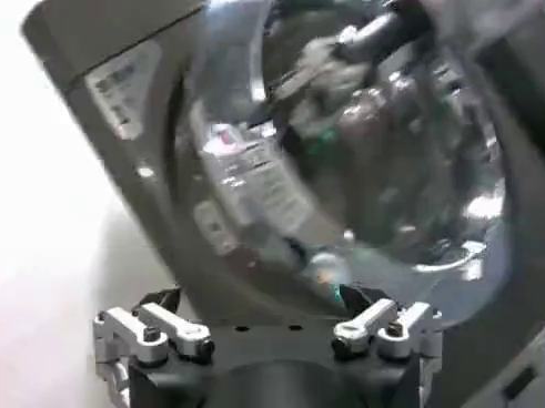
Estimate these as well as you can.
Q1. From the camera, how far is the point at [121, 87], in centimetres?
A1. 53.8

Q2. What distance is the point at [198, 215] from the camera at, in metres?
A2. 0.534

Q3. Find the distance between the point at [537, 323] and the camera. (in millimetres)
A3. 615

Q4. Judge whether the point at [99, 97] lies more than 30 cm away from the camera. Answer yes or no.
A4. yes

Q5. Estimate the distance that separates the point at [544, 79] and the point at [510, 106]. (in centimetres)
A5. 7.5

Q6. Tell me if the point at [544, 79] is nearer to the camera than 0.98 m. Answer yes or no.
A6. yes

